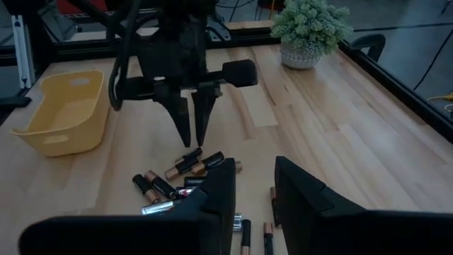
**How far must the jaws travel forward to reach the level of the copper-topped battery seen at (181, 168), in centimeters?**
approx. 17.8 cm

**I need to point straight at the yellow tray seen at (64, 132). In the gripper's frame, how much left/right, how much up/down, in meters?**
left by 0.230 m, then down by 0.056 m

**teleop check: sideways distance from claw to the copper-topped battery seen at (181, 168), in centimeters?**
left by 7.5 cm

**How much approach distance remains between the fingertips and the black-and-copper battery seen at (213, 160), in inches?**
approx. 7.5 in

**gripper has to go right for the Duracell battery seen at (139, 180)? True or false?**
false

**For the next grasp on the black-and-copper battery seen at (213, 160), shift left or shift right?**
left

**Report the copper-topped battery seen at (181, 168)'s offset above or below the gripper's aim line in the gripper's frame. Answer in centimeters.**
down by 10.5 cm

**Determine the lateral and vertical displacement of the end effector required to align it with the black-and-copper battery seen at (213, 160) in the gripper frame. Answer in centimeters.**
left by 3.2 cm, then down by 9.9 cm

